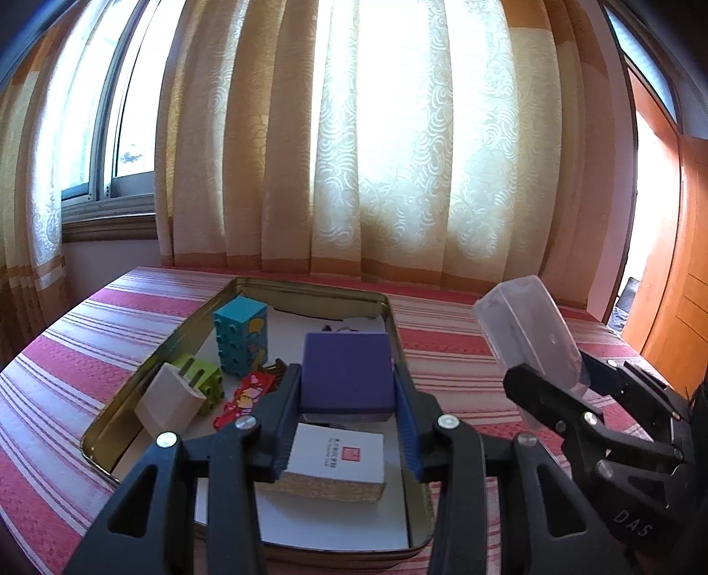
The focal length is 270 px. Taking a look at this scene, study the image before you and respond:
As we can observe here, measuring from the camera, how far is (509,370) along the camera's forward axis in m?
0.105

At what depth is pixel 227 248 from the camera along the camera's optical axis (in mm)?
460

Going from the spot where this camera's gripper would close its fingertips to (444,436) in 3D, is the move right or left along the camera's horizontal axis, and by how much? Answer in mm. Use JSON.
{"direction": "right", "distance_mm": 29}

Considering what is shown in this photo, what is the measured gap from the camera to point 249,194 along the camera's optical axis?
418mm

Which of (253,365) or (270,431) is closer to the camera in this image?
(270,431)

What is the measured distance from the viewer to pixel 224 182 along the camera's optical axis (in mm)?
395

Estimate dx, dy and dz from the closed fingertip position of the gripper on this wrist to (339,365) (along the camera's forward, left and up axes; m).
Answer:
(-0.022, 0.002, 0.009)

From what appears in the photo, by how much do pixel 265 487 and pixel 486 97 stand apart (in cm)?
61.8

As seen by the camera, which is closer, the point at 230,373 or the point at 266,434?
the point at 266,434

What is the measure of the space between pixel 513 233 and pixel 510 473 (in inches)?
22.25

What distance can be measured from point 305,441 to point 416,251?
405 mm

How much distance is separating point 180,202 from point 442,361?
0.510 m

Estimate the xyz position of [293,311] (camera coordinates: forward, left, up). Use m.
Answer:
(0.342, 0.067, -0.011)

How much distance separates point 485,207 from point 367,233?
23.3 cm

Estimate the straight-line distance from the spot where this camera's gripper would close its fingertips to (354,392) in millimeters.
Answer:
30

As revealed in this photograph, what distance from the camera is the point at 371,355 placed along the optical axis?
0.112 m

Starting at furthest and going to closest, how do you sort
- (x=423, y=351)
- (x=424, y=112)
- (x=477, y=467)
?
(x=424, y=112) > (x=423, y=351) > (x=477, y=467)

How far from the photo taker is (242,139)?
36.7cm

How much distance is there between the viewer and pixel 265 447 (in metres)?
0.069

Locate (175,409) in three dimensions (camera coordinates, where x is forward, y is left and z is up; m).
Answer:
(0.136, 0.108, -0.068)

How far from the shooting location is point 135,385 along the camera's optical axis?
139 millimetres

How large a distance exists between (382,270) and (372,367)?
416 mm

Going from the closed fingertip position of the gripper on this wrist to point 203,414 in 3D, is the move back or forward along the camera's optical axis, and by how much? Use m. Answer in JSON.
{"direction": "forward", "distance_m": 0.043}

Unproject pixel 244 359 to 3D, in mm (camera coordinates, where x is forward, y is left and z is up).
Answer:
(212, 85, -47)

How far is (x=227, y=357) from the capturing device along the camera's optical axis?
213 mm

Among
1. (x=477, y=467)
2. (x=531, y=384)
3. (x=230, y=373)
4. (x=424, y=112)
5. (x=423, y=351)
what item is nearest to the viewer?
(x=477, y=467)

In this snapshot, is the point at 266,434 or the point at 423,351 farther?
the point at 423,351
